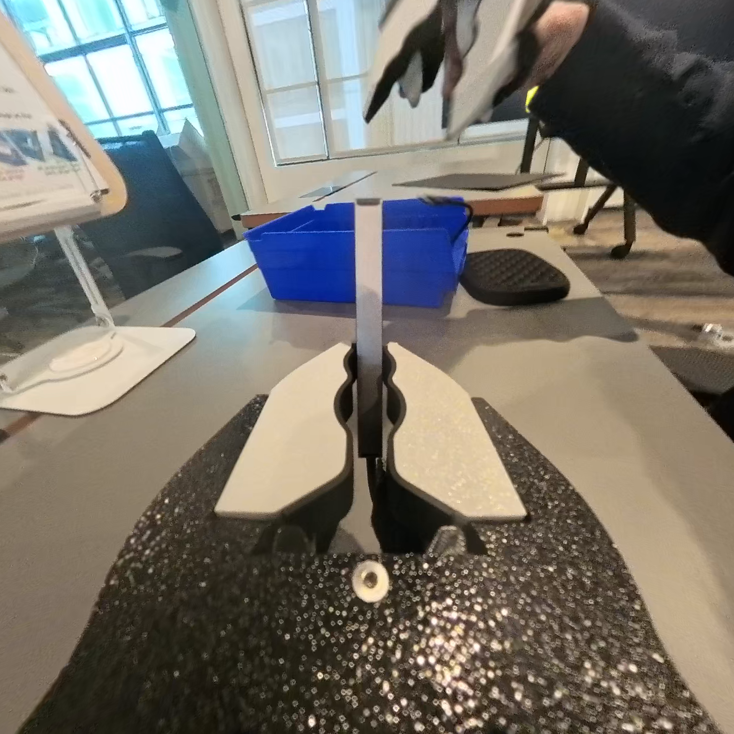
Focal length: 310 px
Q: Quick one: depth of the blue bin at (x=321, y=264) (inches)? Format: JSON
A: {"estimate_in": 16.4}
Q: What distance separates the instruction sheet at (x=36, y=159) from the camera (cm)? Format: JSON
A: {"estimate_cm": 32.7}
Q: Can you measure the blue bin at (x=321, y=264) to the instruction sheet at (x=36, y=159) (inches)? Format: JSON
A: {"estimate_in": 12.4}
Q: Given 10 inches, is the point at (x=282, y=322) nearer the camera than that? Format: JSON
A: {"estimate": false}
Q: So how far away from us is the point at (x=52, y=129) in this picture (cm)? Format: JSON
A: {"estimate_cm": 34.9}
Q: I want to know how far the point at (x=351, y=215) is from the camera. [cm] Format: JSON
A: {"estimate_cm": 56.4}
